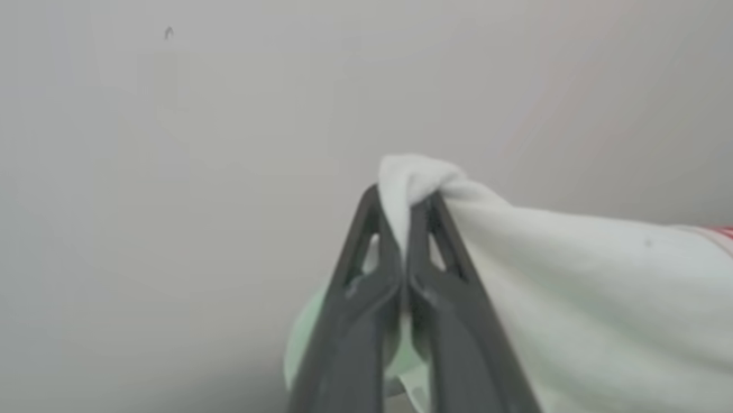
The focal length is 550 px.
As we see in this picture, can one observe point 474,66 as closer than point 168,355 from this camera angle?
Yes

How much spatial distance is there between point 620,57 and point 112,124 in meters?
0.418

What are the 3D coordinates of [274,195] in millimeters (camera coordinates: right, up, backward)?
(-79, 10, -489)

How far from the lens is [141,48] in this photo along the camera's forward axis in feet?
1.259

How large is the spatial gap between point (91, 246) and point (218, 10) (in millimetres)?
239

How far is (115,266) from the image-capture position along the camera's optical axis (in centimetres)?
50.9

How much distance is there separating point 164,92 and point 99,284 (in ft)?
0.675

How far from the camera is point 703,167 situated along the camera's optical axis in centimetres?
57.2

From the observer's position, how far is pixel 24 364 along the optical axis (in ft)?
1.794

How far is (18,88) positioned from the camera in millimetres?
390

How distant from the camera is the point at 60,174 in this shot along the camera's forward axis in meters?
0.440

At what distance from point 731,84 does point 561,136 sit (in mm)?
179

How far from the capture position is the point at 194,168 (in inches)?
17.96

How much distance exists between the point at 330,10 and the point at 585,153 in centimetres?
28.9

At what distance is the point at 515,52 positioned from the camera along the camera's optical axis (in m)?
0.436

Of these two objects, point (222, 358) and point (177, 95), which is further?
point (222, 358)

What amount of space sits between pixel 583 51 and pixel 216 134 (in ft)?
1.018

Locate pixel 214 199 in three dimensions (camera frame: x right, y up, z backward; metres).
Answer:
(-0.127, 0.007, -0.480)

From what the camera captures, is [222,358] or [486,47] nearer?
[486,47]

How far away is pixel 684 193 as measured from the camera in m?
0.593

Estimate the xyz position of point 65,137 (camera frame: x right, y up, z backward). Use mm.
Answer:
(-223, 52, -420)
